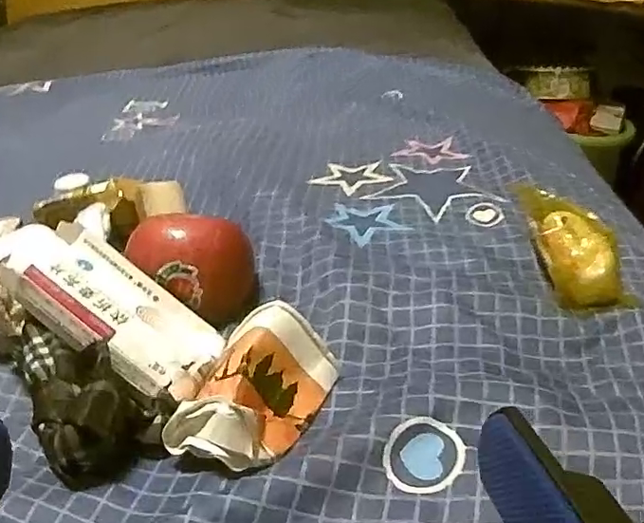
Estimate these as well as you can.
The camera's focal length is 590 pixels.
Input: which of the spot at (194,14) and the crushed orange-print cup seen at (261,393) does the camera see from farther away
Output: the spot at (194,14)
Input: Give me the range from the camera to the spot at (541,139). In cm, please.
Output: 61.7cm
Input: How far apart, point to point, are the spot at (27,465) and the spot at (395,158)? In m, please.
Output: 0.422m
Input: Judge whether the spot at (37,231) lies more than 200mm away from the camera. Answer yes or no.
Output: yes
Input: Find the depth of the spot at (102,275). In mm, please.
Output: 301mm
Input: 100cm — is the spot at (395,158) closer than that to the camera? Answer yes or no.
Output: yes
